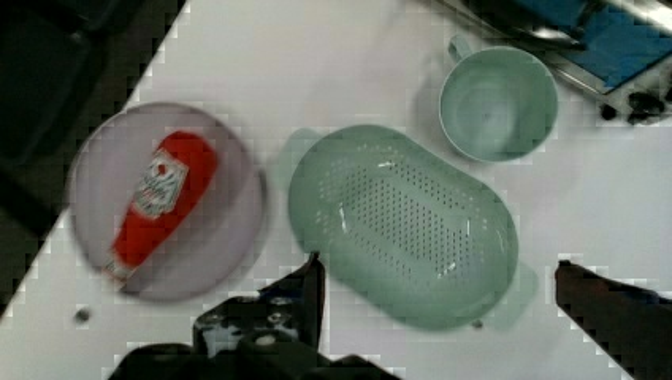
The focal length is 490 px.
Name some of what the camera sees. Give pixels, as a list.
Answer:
- strainer (404, 227)
- cup (498, 102)

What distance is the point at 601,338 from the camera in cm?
14.4

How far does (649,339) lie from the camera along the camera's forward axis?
122mm

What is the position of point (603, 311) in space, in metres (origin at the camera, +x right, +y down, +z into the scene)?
(0.076, 0.037, 0.143)

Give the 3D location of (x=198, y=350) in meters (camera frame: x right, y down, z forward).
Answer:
(-0.029, 0.033, 0.099)

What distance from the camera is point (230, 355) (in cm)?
10.3

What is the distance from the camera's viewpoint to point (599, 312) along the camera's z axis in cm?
14.5

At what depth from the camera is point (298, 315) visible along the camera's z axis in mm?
114

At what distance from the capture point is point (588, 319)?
153mm

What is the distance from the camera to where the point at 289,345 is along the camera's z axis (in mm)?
100

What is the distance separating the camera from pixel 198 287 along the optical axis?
0.54 meters

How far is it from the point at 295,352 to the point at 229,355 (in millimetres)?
16
